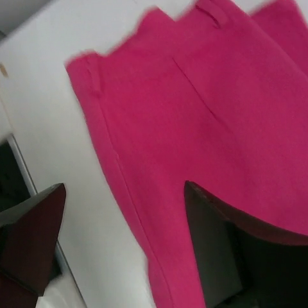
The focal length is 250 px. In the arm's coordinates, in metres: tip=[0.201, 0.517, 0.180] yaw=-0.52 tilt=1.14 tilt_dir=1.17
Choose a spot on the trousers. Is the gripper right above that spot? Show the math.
Trousers: pixel (215, 128)
Going straight down, the gripper lands at: (162, 203)
Offset right in the picture ≈ 0.062 m
Offset up in the picture ≈ 0.077 m
Picture right, in the arm's axes = (cos(yaw), sin(yaw)) = (cos(-0.52), sin(-0.52)) = (0.868, -0.497)
Picture up, in the arm's axes = (-sin(yaw), cos(yaw)) = (0.497, 0.868)
Move = offset right × picture right + offset up × picture up = 0.062 × (0.868, -0.497) + 0.077 × (0.497, 0.868) = (0.092, 0.036) m
Goal = tip + move = (0.201, 0.517) + (0.092, 0.036) = (0.293, 0.553) m
Length of the move = √(0.092² + 0.036²) = 0.099 m
Lined up (within 0.02 m)? 0.099 ≥ 0.02, so no
